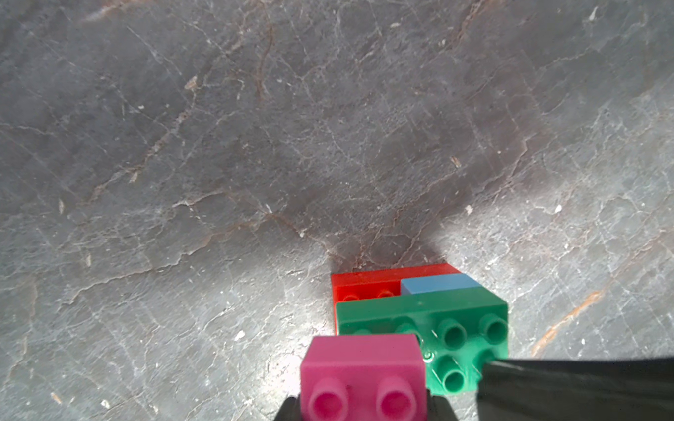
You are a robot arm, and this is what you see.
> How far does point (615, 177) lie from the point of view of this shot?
176 millimetres
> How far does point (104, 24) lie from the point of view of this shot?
152 millimetres
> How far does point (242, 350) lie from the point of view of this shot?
167 millimetres
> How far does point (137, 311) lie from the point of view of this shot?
162 millimetres
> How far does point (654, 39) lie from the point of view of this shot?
172 millimetres
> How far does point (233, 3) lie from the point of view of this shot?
155 millimetres
